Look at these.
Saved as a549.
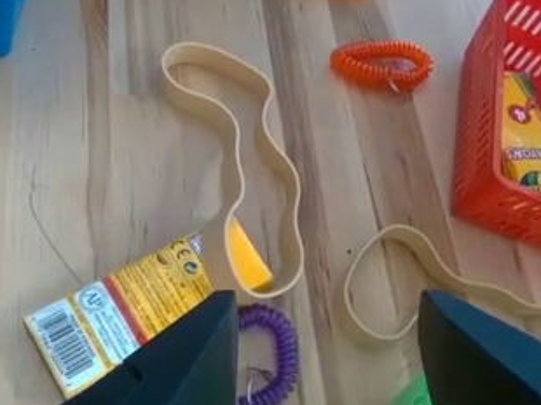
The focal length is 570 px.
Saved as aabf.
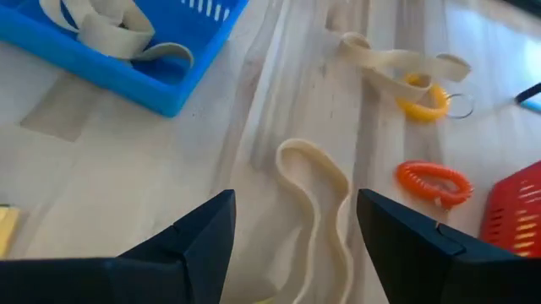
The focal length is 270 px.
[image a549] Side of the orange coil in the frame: right.
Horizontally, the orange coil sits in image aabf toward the right.
